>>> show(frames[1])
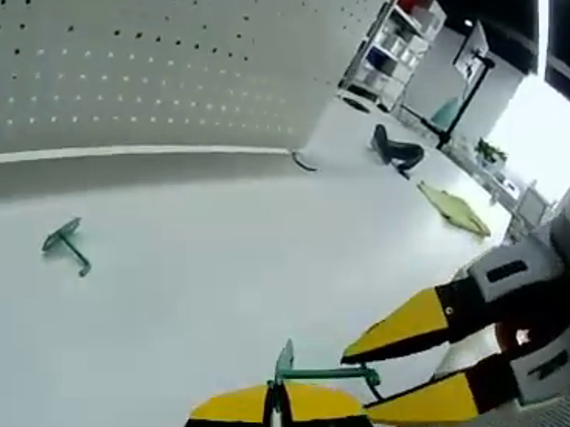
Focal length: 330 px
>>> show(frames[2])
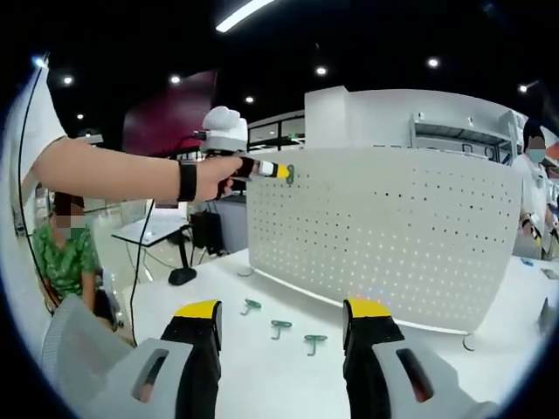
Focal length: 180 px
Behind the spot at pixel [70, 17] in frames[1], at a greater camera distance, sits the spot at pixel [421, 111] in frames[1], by 182 in.
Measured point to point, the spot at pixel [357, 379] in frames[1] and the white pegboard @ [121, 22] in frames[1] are 16 in apart.
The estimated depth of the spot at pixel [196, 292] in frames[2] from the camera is 17 in.
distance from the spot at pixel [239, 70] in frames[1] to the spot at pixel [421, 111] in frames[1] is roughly 205 in
